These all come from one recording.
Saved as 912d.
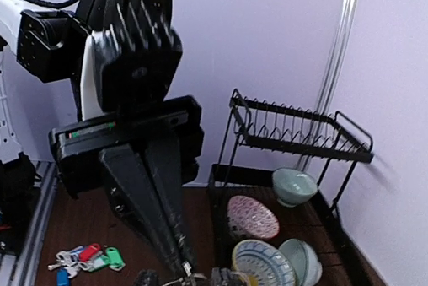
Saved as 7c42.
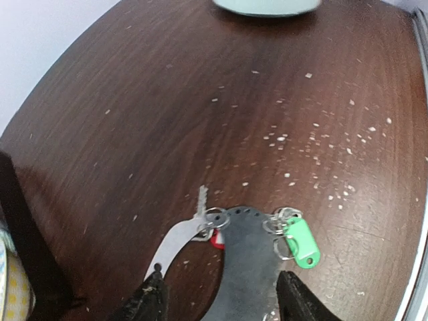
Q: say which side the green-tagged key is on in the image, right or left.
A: Right
